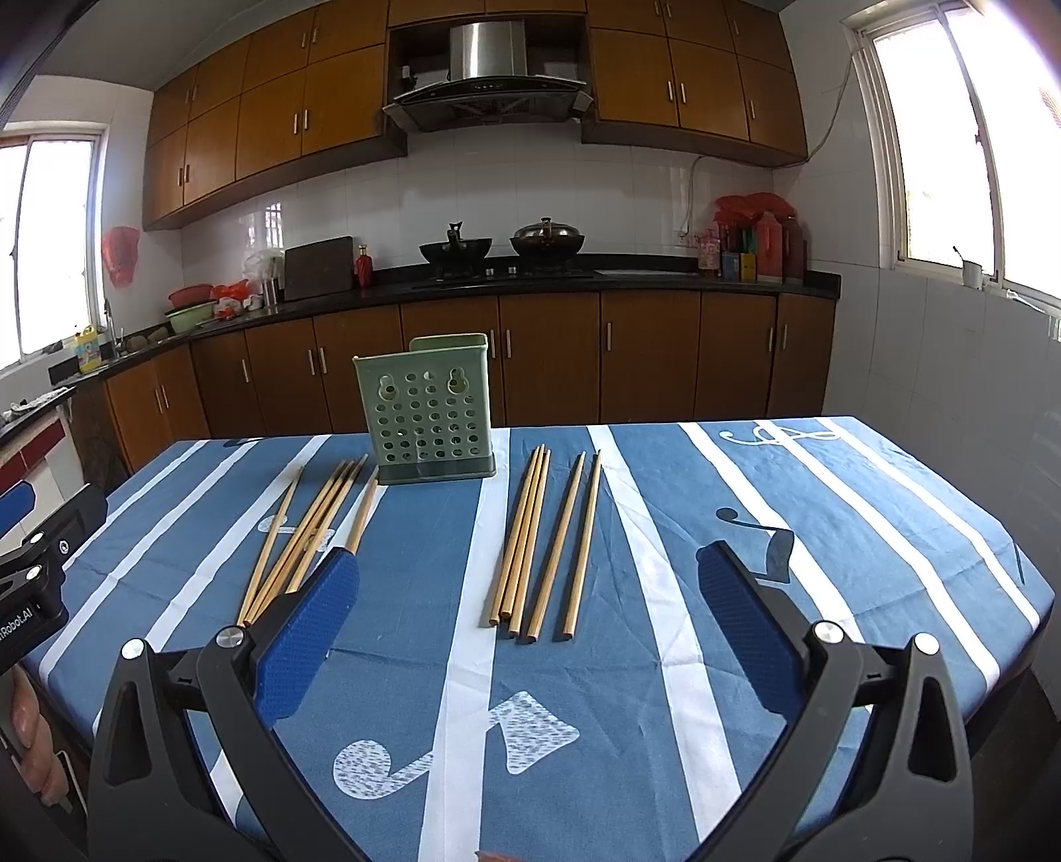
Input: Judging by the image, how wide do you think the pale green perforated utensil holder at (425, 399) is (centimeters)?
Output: 13 cm
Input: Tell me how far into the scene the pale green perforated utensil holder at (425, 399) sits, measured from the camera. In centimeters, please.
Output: 39 cm
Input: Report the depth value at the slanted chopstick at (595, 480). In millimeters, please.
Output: 415 mm
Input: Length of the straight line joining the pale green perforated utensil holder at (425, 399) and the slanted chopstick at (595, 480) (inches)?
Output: 7 in
